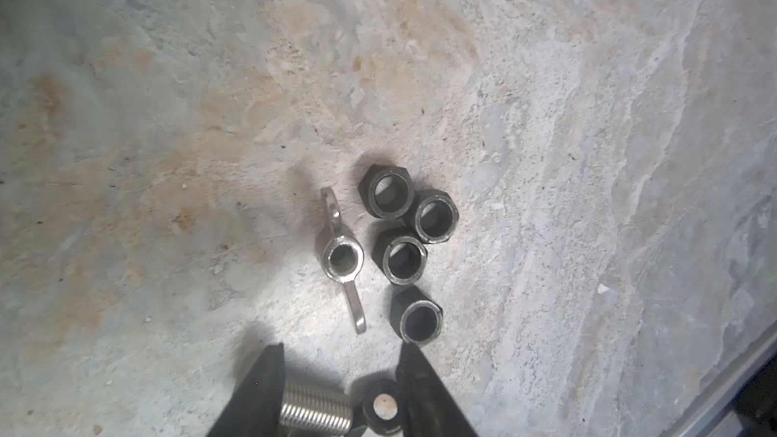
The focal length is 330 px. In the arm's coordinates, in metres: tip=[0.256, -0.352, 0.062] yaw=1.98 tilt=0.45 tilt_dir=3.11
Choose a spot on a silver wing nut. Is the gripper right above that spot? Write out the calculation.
Silver wing nut: at (340, 261)
Where the gripper would land: (313, 285)
Offset right in the picture ≈ 0.011 m
Offset up in the picture ≈ 0.011 m
Picture right, in the arm's axes = (cos(yaw), sin(yaw)) = (cos(1.98), sin(1.98)) = (-0.398, 0.917)
Picture up, in the arm's axes = (-sin(yaw), cos(yaw)) = (-0.917, -0.398)
Move = offset right × picture right + offset up × picture up = 0.011 × (-0.398, 0.917) + 0.011 × (-0.917, -0.398) = (-0.014, 0.006) m
New position = tip + move = (0.256, -0.352) + (-0.014, 0.006) = (0.242, -0.346) m
Distance to move = √((-0.014)² + 0.006²) = 0.015 m
Lined up (within 0.02 m)? 0.015 < 0.02, so yes
